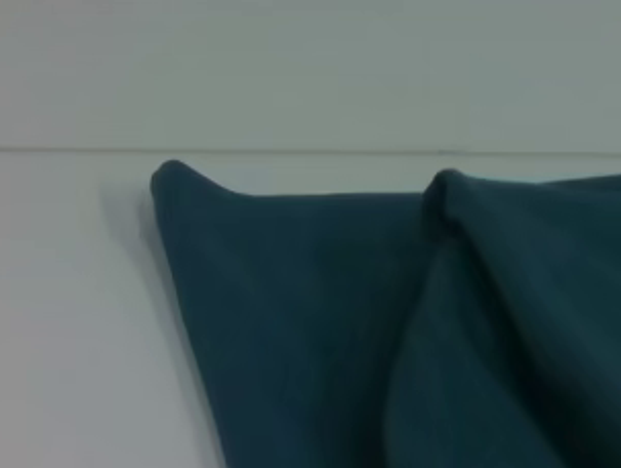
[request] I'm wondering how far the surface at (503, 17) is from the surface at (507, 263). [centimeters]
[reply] 16.3 cm
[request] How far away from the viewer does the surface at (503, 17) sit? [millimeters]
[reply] 465 mm
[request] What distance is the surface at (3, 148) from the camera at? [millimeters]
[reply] 338 mm
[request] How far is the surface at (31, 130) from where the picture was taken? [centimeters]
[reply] 34.7 cm
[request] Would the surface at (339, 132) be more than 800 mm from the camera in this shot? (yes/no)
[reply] No
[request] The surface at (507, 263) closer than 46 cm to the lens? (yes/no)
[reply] Yes
